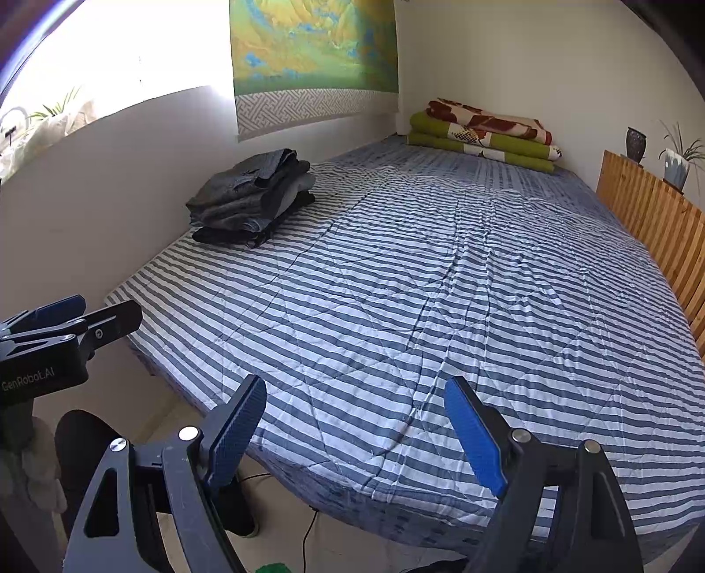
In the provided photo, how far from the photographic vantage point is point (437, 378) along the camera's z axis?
0.922 feet

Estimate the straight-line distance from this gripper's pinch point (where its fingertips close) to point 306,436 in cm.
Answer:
15.6

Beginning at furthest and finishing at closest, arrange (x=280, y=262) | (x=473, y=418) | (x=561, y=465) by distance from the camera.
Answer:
(x=280, y=262)
(x=473, y=418)
(x=561, y=465)

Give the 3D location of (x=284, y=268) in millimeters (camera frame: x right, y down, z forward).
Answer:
(-120, -68, 465)

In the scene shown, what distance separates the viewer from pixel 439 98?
1.16m

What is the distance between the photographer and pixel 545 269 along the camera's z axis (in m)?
0.42

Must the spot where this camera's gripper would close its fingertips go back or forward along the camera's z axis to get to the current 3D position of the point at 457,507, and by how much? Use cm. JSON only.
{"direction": "forward", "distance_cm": 3.7}

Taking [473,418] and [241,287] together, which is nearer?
[473,418]

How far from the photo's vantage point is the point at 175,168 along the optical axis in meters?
0.52

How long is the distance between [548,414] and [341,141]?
128.0 centimetres

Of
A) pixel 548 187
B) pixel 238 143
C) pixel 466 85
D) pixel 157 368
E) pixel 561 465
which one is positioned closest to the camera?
pixel 561 465

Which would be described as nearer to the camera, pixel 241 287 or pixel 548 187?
pixel 241 287

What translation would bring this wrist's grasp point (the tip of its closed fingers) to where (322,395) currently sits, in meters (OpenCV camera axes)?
(-0.035, 0.058, 0.152)

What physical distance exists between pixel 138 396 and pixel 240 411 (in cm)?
82.7

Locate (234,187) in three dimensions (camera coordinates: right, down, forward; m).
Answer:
(-0.248, -0.247, 0.489)

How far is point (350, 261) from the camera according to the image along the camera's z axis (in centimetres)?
46.2

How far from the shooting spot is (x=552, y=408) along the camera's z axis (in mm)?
232

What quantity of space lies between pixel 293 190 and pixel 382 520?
638 mm

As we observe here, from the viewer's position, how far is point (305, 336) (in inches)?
13.64

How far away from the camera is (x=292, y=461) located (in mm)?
222

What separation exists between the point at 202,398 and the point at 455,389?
294 mm

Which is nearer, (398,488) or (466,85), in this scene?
(398,488)

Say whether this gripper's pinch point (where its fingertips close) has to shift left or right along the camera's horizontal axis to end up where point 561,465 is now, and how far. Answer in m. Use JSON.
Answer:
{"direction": "right", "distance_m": 0.064}

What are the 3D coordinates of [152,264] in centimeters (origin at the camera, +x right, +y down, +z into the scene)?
(-50.5, -10.7, 54.2)

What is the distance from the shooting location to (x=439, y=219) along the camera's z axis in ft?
1.85

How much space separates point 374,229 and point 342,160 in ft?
2.34

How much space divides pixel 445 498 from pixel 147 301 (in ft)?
1.91
